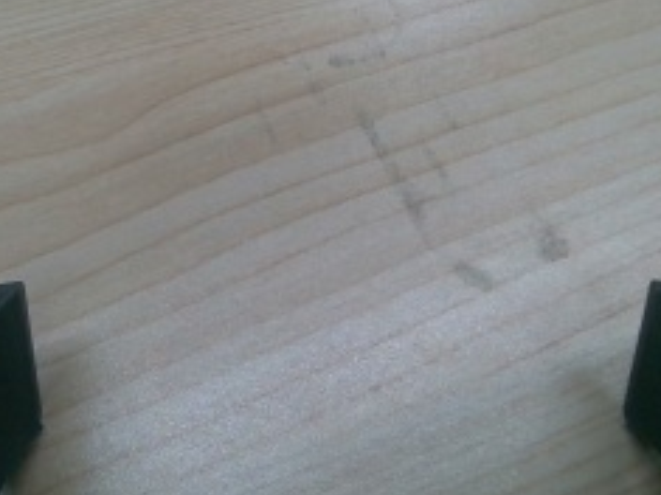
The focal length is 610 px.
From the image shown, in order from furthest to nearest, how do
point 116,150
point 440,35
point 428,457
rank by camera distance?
point 440,35 → point 116,150 → point 428,457

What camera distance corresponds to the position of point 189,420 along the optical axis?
100 millimetres

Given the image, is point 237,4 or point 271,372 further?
point 237,4

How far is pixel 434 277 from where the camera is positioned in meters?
0.115

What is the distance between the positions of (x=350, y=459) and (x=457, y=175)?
0.059m

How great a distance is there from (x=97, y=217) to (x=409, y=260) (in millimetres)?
60

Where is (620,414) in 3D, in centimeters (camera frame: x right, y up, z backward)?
(4.8, -2.8, -10.7)

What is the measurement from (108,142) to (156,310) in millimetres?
39

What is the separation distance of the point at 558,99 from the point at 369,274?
59mm

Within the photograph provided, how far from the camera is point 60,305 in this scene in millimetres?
106

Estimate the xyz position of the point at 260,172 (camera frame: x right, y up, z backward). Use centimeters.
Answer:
(-1.4, 1.5, -12.2)

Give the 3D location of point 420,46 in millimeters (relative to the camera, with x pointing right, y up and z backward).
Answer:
(19, 45, -140)

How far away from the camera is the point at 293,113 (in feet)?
0.423

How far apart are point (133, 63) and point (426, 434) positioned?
9.7 cm

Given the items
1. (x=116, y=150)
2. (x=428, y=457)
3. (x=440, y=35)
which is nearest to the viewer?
(x=428, y=457)

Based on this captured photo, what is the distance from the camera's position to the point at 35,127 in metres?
0.122

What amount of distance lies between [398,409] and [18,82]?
104mm

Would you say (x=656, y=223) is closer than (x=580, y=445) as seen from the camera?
No

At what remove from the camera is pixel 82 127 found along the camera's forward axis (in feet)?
0.404

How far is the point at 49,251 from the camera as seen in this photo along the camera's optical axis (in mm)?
111

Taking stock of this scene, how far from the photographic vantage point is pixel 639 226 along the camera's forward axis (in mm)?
123

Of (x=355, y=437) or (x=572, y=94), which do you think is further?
(x=572, y=94)

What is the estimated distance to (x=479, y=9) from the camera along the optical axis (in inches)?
5.77
